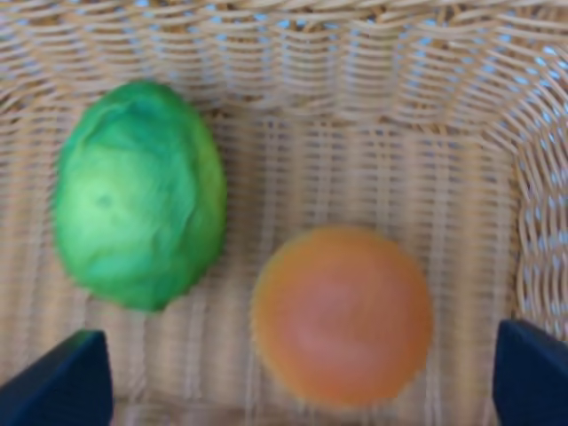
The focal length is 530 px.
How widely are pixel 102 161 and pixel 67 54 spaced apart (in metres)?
0.069

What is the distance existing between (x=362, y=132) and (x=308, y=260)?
0.075m

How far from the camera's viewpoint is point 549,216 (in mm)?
210

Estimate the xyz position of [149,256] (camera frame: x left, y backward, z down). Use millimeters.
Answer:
(44, -178, 13)

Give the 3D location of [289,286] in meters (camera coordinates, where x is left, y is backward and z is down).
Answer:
(-0.002, -0.191, 0.025)

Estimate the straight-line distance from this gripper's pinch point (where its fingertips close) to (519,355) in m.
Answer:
0.044

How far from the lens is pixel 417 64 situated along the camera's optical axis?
0.213m

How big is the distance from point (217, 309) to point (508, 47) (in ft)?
0.504

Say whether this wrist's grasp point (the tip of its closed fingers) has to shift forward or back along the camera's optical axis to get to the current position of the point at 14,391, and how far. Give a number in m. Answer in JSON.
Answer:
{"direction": "back", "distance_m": 0.030}

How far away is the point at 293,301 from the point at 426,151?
9.7cm

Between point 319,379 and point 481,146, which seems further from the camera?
point 481,146

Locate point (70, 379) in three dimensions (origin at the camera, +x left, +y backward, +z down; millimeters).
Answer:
(39, -100, 30)

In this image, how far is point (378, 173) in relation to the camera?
23.4 cm

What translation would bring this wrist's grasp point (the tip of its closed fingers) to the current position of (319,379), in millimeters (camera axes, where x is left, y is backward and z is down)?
(-8, -64, 25)

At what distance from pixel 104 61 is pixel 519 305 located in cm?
19.6

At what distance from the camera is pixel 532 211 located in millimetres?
219

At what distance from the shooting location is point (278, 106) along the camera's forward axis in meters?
0.235

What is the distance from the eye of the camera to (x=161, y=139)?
0.607 feet

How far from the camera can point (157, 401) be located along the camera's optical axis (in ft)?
0.740

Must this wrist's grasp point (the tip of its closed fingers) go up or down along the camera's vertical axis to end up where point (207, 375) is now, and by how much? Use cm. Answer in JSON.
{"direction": "down", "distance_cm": 3.6}

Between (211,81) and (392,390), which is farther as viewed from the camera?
(211,81)

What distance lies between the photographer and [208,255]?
192mm

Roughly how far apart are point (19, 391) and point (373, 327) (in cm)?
11.9

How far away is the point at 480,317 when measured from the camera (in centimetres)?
22.3

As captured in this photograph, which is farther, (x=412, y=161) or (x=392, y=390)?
(x=412, y=161)
